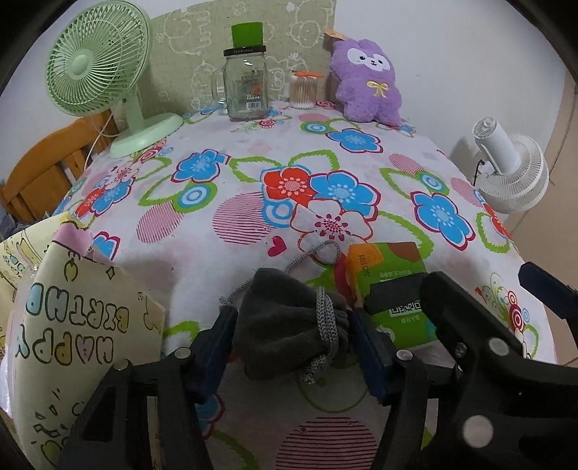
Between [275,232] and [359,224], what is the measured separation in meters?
0.072

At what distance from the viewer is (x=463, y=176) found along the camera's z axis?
0.838 ft

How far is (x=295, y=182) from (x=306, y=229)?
0.067m

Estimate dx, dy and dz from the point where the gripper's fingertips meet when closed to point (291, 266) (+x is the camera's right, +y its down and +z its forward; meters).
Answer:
(0.001, -0.025, 0.027)

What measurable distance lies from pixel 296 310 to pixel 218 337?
1.45 inches

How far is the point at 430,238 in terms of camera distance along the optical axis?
0.174 metres

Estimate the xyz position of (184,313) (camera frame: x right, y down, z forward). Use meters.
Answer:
(-0.072, 0.041, 0.134)

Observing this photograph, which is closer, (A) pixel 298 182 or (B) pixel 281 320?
(B) pixel 281 320

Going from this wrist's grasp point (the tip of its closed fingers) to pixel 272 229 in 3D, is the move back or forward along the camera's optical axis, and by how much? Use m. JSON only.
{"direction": "forward", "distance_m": 0.047}

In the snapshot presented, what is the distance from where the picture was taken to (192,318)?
5.21 inches

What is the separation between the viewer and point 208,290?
14.5 cm

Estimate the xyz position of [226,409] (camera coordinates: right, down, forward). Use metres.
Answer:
(-0.037, 0.089, 0.099)

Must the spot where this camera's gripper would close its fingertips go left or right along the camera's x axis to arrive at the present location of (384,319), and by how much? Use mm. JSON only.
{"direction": "right", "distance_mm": 49}

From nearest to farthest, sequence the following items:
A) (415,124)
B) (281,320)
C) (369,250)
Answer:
(281,320) → (369,250) → (415,124)

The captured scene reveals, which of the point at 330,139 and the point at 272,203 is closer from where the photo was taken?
the point at 272,203

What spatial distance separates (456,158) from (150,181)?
33.23 inches

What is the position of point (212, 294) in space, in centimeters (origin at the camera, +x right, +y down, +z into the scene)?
(-5.4, 2.8, 14.3)

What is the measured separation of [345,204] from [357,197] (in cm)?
1.9

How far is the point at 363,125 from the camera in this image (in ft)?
1.098

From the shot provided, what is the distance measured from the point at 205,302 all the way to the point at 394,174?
24.2 cm

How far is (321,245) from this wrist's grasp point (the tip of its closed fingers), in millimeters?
60

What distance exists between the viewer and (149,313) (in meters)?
0.107

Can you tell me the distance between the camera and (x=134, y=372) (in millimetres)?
60

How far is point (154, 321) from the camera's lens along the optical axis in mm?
113

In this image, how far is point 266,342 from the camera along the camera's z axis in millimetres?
93

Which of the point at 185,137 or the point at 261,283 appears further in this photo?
the point at 185,137

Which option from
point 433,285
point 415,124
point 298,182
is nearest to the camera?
point 433,285
